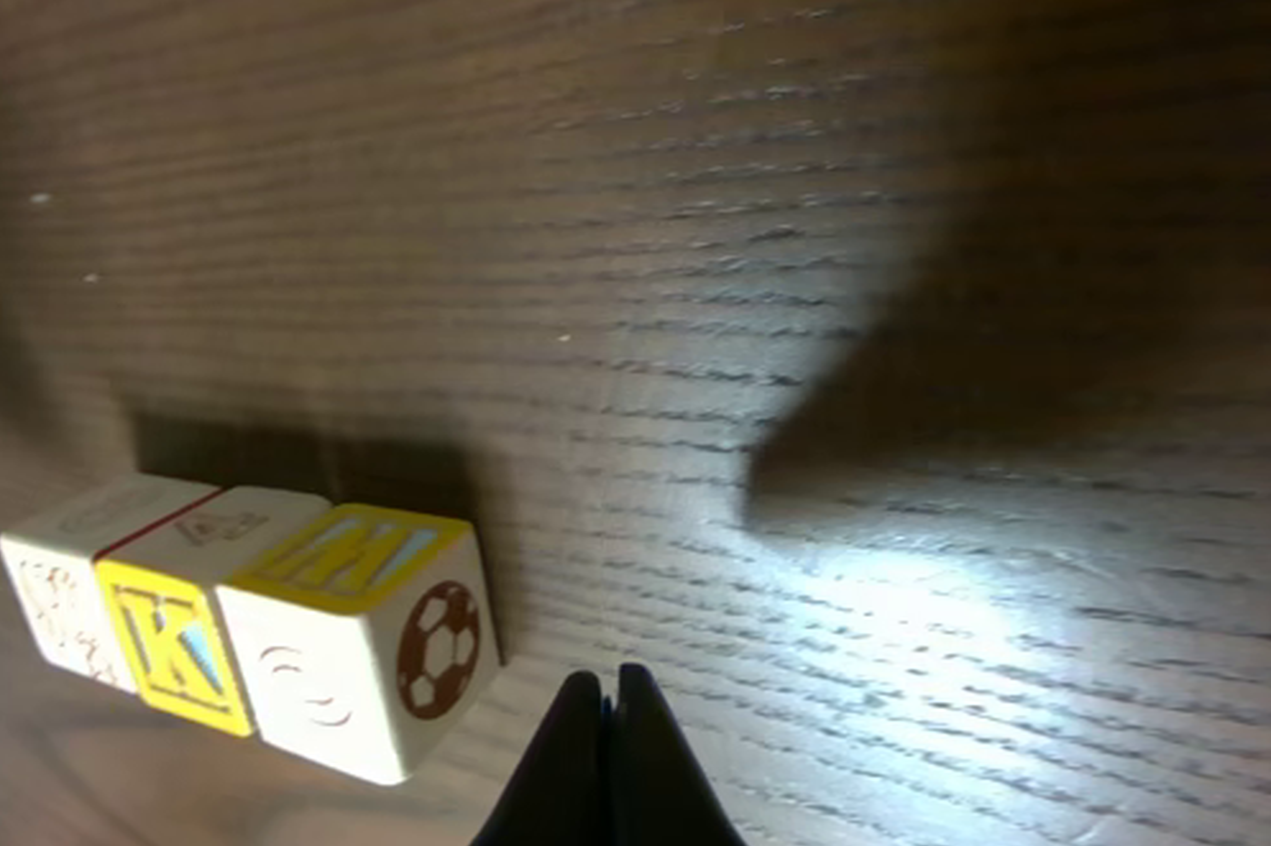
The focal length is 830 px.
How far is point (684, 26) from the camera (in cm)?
9.2
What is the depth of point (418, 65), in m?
0.110
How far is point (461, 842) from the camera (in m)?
0.174
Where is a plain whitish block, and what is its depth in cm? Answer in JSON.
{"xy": [52, 543], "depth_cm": 14.7}
